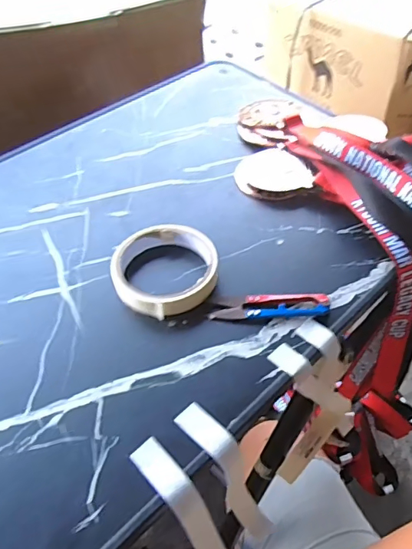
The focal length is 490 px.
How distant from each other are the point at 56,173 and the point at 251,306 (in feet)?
0.874

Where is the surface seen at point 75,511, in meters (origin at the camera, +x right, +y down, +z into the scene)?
(-0.082, 0.151, 0.314)

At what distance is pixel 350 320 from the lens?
1.321 feet

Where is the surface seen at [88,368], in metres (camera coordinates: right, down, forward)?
(-0.089, 0.073, 0.388)

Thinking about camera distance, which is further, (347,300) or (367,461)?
(367,461)

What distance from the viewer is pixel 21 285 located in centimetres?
44.5

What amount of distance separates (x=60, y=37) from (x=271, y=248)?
42.3cm

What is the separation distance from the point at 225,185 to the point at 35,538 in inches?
13.88

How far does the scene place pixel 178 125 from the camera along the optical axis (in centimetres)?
60.2

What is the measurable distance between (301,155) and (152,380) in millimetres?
294

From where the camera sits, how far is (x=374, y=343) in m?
0.498

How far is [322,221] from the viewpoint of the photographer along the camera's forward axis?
472mm

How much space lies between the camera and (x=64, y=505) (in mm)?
318

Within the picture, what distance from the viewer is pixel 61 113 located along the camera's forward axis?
2.324 ft

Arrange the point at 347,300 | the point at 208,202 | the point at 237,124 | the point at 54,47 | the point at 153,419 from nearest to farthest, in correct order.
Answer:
the point at 153,419 → the point at 347,300 → the point at 208,202 → the point at 237,124 → the point at 54,47

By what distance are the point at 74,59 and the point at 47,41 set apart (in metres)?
0.039

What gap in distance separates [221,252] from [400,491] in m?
0.817

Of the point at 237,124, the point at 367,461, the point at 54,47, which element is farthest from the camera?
the point at 367,461

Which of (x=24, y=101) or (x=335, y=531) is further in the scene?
(x=24, y=101)

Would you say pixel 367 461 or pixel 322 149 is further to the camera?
pixel 367 461

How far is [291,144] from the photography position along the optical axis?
0.540m

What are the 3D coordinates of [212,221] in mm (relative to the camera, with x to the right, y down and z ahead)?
(8, -51, 481)

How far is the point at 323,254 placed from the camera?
1.479 feet
